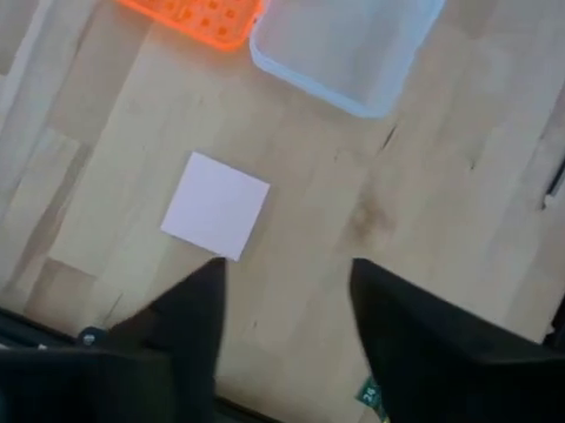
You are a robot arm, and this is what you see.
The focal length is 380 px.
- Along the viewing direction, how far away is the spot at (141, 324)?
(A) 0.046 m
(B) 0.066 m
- B
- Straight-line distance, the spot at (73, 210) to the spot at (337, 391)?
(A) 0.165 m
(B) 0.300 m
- B
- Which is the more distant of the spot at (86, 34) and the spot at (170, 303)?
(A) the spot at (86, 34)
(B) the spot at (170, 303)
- A
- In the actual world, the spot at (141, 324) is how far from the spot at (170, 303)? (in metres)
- 0.010 m.
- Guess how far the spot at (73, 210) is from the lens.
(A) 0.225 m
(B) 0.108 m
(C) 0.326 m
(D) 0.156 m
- C
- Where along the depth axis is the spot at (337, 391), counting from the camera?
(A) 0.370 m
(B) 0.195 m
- A
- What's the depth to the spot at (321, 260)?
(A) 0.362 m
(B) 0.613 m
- A
